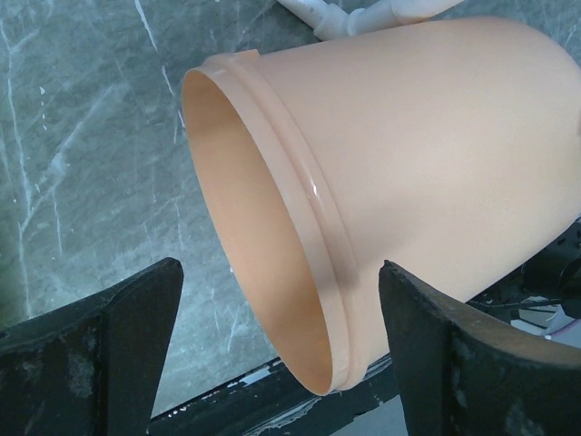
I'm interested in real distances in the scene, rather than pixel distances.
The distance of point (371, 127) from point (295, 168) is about 4.7 centimeters.
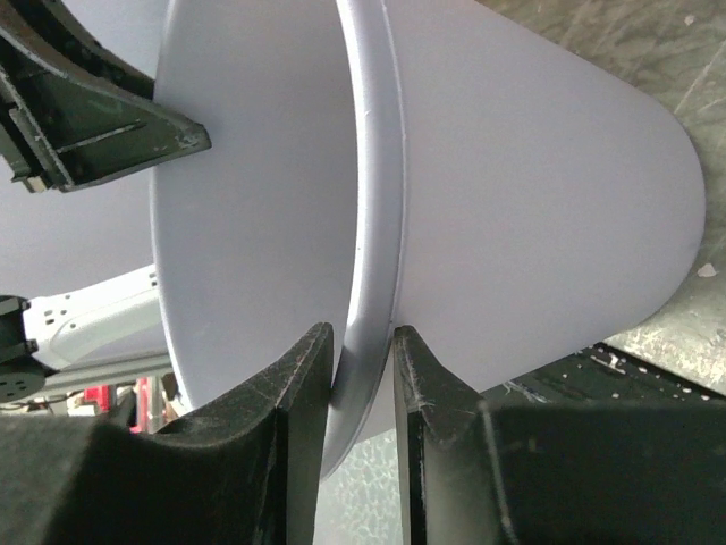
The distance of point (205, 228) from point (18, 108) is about 11.0 centimeters.
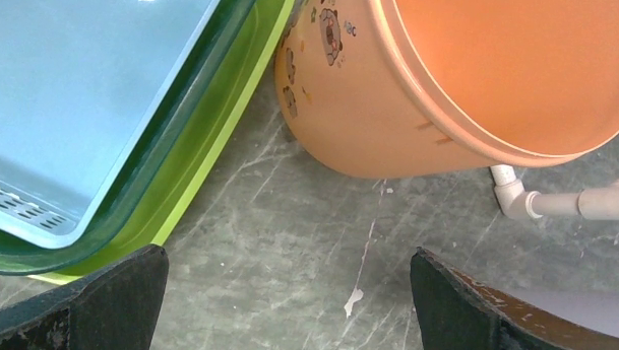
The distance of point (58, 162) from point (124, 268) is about 29.5 centimeters.
